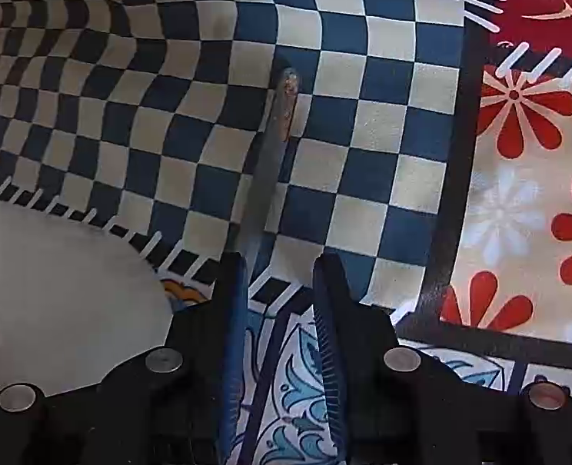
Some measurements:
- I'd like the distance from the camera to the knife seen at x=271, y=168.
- 14.2 cm.
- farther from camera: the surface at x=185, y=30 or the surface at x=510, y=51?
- The surface at x=185, y=30.
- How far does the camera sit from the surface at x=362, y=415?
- 7.5 cm.
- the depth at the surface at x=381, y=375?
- 8.0 cm.
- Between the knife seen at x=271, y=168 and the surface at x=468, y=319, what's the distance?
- 7.3 cm.
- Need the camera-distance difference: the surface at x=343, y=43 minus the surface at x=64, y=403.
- 6.5 cm.
